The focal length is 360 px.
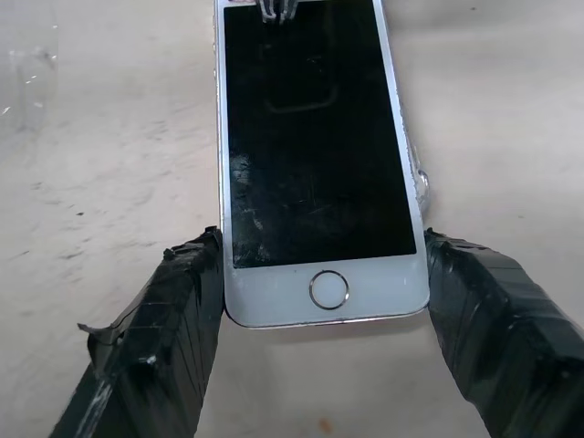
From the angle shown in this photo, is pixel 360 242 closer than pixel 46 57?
Yes

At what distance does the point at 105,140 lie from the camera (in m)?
0.121

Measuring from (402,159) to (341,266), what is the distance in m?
0.036

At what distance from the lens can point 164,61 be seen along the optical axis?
0.411 ft

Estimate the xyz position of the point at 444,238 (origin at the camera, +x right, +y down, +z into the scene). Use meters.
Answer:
(0.041, 0.005, 0.093)

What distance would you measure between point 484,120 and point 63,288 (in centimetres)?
14.6

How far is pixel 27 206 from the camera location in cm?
11.6

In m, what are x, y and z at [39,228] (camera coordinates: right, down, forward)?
(-0.079, 0.003, 0.114)

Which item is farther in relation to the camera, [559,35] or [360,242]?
[559,35]

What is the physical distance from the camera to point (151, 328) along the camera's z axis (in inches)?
2.40

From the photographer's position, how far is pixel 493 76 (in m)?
0.124

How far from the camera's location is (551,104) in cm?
12.1

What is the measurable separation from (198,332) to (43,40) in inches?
4.95

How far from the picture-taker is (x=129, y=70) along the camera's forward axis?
126 mm

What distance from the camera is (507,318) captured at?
6.1 centimetres

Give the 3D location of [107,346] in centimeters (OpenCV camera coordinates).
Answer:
(-3.0, 2.1, 5.9)

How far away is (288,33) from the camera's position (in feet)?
0.376

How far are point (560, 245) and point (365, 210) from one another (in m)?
0.062

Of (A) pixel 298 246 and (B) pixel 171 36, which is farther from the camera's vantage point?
(B) pixel 171 36

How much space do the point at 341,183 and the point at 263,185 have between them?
2.2 cm

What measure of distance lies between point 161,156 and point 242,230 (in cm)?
4.1
